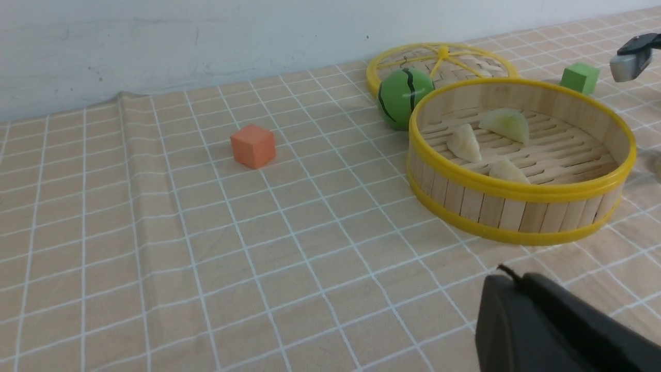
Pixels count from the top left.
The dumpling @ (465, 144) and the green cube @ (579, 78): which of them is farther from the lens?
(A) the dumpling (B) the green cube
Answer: (B) the green cube
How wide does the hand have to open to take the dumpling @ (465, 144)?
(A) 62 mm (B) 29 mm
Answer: (B) 29 mm
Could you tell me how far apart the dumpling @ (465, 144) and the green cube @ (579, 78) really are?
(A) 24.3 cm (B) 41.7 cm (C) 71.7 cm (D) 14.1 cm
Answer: (A) 24.3 cm
